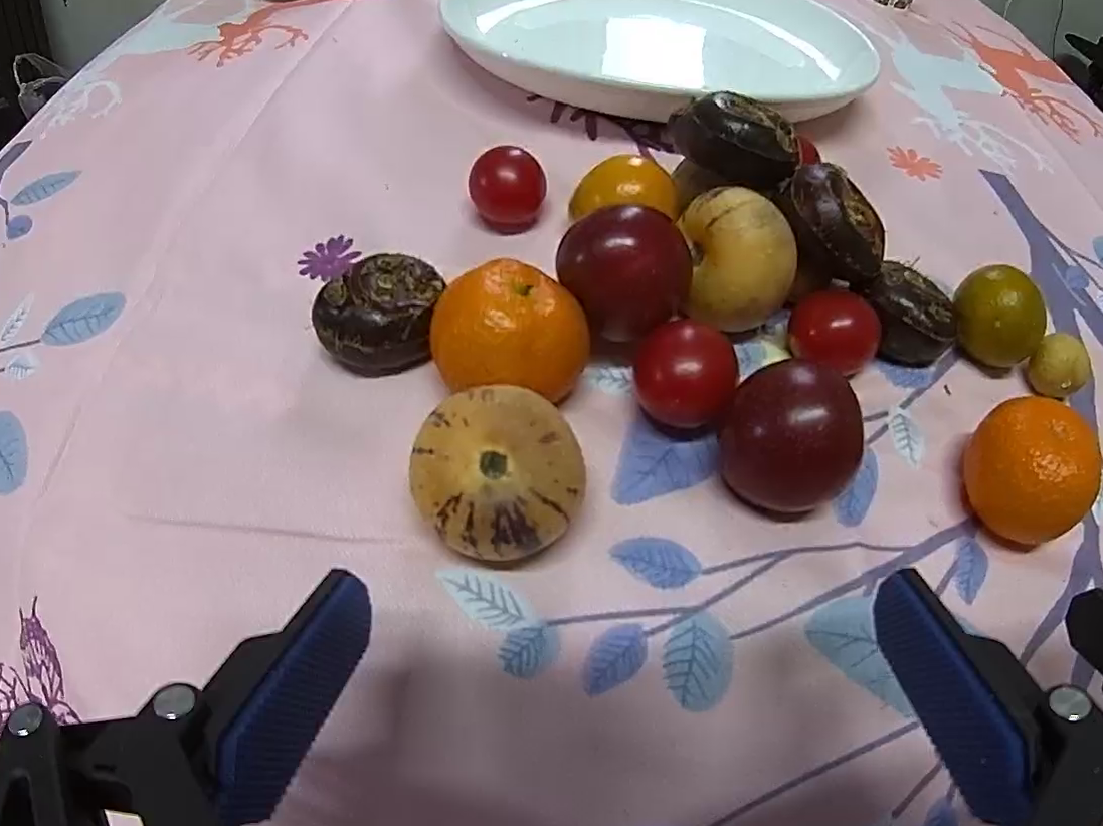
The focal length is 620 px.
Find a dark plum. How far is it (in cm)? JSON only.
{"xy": [792, 437], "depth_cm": 14.6}
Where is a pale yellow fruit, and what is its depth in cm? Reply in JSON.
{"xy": [739, 258], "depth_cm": 18.0}
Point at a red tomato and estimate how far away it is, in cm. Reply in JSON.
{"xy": [684, 374], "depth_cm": 16.5}
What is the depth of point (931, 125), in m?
0.329
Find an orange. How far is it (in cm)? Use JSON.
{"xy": [511, 329], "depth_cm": 15.7}
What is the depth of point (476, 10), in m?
0.313
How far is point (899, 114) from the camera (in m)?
0.329
